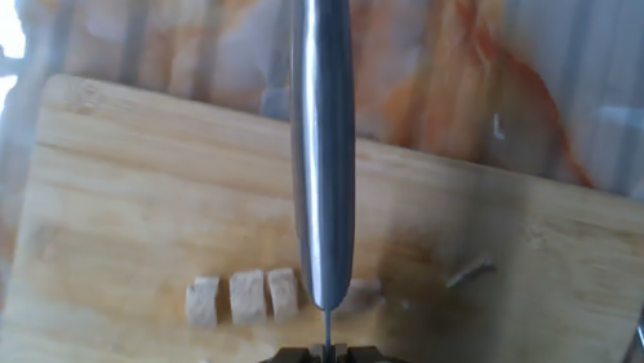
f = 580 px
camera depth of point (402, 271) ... 31.2 centimeters
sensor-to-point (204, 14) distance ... 32.4 centimeters
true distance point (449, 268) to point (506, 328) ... 4.5 centimeters
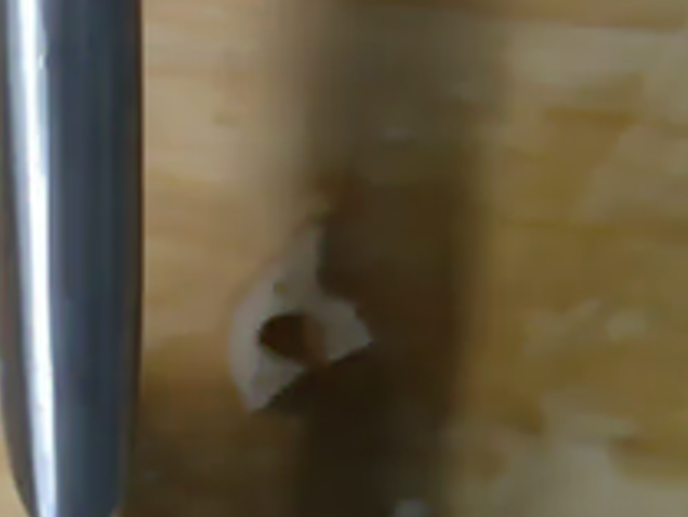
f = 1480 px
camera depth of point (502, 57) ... 28.0 centimeters
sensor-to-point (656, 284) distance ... 29.1 centimeters
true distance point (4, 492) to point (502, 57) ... 12.5 centimeters
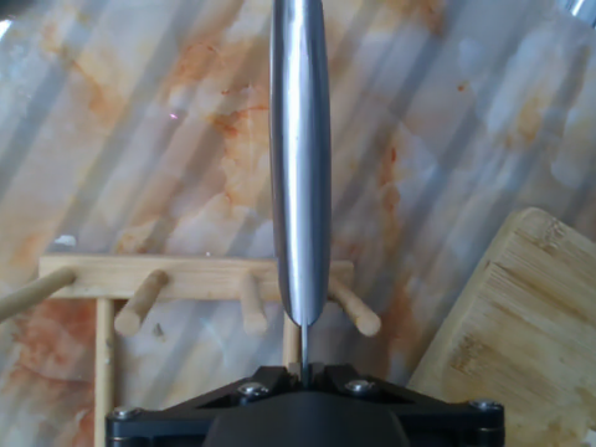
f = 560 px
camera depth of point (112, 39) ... 25.4 centimeters
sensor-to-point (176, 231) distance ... 26.1 centimeters
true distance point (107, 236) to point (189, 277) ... 4.7 centimeters
